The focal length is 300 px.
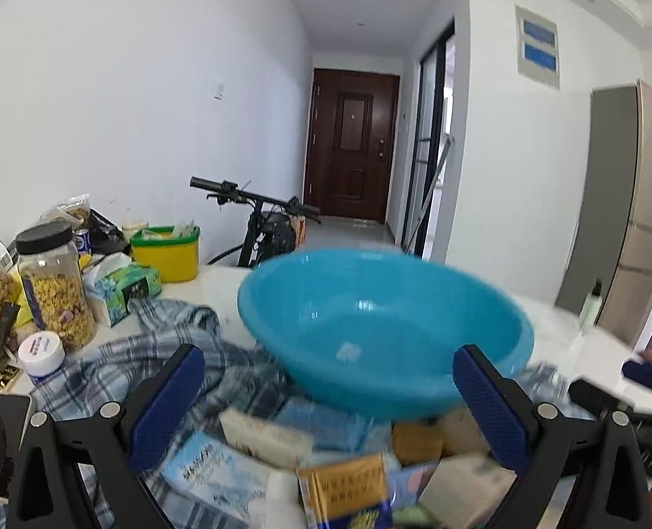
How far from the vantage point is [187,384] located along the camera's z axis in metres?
0.089

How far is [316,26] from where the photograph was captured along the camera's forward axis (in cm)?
254.2

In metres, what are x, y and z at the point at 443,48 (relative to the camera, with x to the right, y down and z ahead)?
(1.032, -1.904, 1.996)

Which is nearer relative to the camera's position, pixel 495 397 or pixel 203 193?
pixel 495 397

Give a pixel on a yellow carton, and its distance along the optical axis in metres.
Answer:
(347, 506), 0.130 metres

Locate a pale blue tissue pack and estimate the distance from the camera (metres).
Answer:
(212, 467), 0.183 metres

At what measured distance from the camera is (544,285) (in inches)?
64.87

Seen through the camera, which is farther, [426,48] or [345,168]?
[345,168]

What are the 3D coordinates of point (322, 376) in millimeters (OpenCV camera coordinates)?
(-3, 79, 202)

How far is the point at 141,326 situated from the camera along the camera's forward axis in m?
0.339

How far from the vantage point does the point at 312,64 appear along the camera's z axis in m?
3.364

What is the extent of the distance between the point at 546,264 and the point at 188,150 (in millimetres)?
2123

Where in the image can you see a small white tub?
(42, 353)

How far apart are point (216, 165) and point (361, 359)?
4.235ft

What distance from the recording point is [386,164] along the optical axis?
153.60 inches

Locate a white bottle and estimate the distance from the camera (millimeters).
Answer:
[281, 516], 131 millimeters

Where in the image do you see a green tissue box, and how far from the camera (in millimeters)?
[126,286], 396 millimeters

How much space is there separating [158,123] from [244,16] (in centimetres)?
94.3

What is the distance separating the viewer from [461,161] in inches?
60.03

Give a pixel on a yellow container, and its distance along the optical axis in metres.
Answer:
(168,252), 0.504 metres

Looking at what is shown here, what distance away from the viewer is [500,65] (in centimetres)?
122.9

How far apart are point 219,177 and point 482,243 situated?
1532 millimetres

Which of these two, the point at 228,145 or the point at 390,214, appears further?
the point at 390,214
